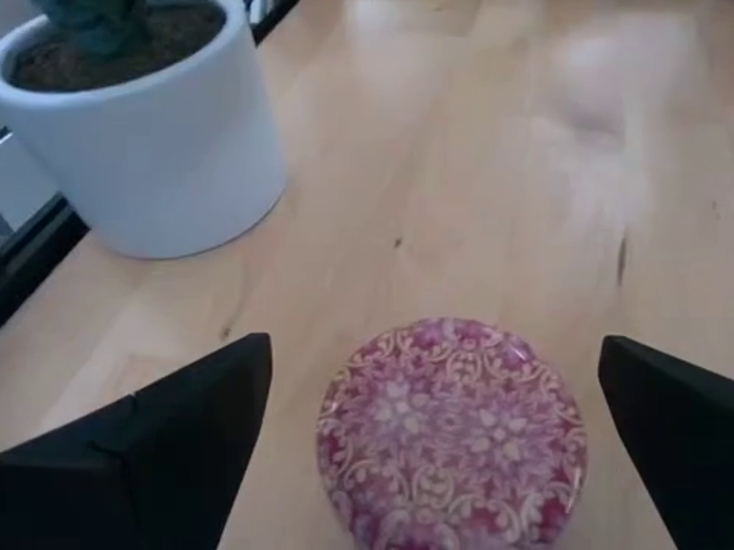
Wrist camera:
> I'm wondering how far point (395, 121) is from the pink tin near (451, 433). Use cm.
19.2 cm.
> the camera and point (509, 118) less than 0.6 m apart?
Yes.
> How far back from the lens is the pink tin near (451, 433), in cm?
11.1 cm.
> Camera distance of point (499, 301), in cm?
18.1 cm.
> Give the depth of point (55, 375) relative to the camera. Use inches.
7.3 in.
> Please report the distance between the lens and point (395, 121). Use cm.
26.3 cm.
